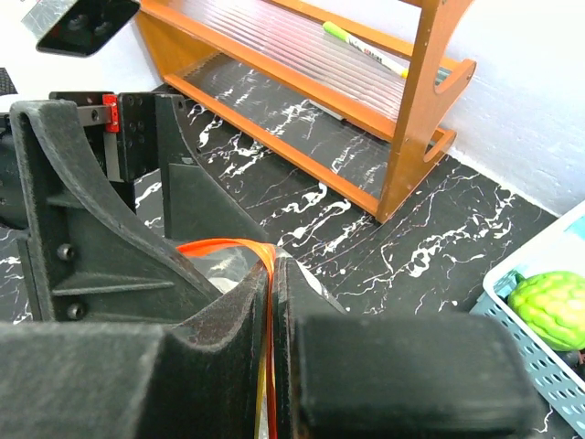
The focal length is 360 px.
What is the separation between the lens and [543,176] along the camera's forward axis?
1.513 feet

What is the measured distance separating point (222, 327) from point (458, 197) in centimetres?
49.4

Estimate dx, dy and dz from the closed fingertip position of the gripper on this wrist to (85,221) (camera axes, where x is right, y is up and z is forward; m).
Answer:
(-0.079, 0.017, 0.001)

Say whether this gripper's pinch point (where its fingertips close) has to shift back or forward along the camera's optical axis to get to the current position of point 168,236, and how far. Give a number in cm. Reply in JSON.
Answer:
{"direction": "forward", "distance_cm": 10.7}

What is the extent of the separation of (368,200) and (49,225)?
0.391 metres

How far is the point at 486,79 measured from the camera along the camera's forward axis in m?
0.442

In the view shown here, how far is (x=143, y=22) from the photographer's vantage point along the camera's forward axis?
22.35 inches

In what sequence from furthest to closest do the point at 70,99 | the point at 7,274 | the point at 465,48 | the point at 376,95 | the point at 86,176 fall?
the point at 7,274 → the point at 465,48 → the point at 376,95 → the point at 70,99 → the point at 86,176

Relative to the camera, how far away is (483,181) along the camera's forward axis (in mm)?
511

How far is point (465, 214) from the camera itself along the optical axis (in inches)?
19.07

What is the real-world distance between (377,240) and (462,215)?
0.123 m

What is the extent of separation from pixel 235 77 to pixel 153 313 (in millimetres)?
600

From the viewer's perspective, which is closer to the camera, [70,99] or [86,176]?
[86,176]

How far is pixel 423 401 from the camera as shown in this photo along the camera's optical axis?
0.030 meters

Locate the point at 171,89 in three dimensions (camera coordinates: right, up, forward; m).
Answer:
(-0.228, 0.250, 0.668)

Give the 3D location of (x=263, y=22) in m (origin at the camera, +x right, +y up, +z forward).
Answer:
(-0.040, 0.274, 0.488)

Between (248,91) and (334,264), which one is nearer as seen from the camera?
(334,264)

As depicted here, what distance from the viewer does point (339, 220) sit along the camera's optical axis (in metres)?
0.492

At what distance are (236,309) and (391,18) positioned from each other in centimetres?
51.7

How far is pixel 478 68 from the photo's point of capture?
44.3 cm

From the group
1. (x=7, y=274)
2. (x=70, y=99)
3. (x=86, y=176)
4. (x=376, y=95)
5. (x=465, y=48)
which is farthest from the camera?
(x=7, y=274)

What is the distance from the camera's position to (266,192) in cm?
52.6

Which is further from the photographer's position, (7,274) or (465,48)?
(7,274)

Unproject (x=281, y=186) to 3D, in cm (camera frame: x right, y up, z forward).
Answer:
(-1.6, 5.4, 53.0)

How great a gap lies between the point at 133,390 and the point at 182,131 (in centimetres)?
21.6

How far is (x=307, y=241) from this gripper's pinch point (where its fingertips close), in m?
0.330

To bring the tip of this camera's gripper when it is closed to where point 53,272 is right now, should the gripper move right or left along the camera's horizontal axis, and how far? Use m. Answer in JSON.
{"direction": "left", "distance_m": 0.091}
